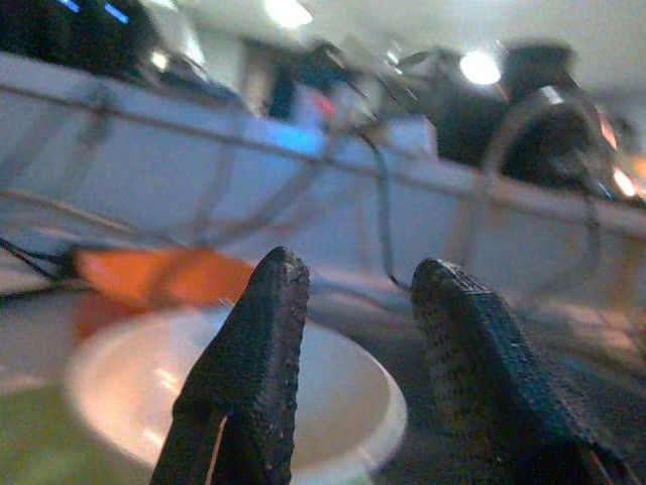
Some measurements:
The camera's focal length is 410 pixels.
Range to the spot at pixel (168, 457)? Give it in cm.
Depth: 5.7 cm.

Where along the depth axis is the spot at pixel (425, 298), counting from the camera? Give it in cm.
About 9.3 cm.

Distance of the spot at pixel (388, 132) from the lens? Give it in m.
Somewhere near 0.590 m.

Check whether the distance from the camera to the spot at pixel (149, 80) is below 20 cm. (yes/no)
No.

